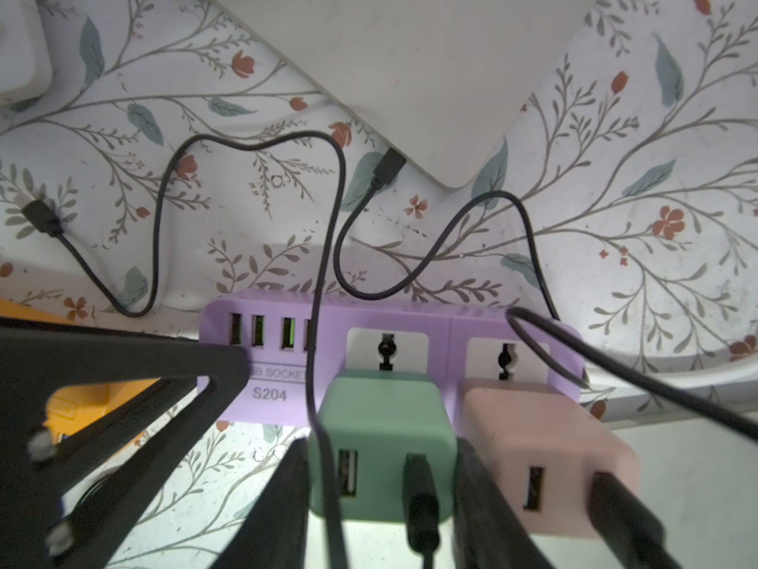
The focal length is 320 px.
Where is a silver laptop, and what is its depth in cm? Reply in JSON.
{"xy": [433, 69], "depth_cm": 14.7}
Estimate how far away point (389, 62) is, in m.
0.147
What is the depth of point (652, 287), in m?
0.161
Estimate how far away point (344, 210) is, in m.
0.159
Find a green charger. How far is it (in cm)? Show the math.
Location: (383, 416)
Opposite edges: (332, 444), (456, 449)
Size in pixels = sqrt((456 - 332)^2 + (449 - 444)^2) = 124 px
Actual size ≈ 3.4 cm
Distance from the camera = focal length * actual size / size in pixels = 320 * 3.4 / 124 = 8.8 cm
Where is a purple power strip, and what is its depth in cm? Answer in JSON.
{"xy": [272, 398], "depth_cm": 13.2}
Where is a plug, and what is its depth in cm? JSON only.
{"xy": [544, 447], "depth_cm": 9.1}
